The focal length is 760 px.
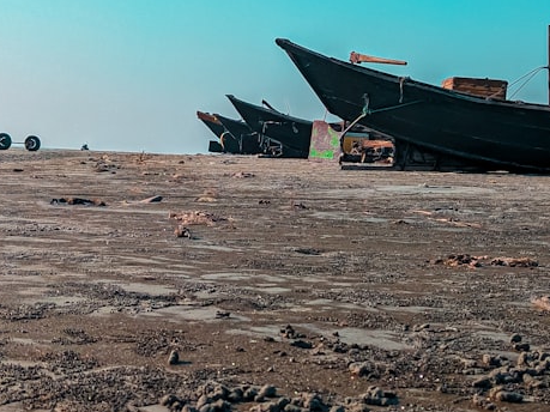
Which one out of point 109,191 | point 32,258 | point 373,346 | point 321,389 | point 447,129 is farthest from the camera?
point 447,129

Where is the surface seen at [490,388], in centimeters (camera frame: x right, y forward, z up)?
(81, 276, -68)

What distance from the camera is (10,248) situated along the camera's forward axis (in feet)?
18.8

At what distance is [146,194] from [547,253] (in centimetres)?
591

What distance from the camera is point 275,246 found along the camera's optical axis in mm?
5955

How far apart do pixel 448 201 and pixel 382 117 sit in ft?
34.4

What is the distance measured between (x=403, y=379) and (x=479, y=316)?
3.48 feet

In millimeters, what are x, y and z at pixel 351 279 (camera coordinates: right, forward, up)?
(481, 4713, -459)

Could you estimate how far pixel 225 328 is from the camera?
11.8 ft

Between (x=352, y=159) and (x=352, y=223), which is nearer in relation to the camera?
(x=352, y=223)

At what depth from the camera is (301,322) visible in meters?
3.70

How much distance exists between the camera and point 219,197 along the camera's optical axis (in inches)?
389

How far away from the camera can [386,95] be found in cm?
1966

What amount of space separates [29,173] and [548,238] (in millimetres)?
10781

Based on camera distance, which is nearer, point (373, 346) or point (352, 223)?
point (373, 346)

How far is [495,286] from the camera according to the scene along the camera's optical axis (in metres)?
4.49

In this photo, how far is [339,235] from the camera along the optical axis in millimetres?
6543

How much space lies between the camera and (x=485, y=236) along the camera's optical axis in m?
6.53

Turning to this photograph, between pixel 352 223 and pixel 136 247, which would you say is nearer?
pixel 136 247

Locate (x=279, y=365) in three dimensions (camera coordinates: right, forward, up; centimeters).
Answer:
(2, 305, -64)

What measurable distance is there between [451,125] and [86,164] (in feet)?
29.3

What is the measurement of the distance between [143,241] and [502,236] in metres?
3.04

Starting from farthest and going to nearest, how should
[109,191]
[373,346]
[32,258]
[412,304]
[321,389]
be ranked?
[109,191] > [32,258] > [412,304] > [373,346] > [321,389]
